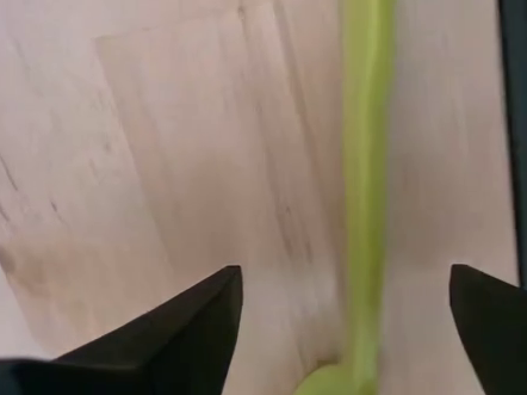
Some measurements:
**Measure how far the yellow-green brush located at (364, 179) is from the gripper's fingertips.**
approximately 0.03 metres

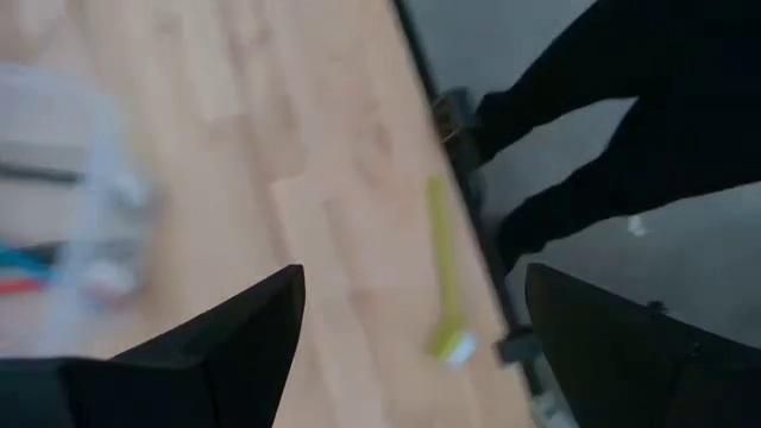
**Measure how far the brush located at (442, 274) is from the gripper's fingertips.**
approximately 0.32 metres

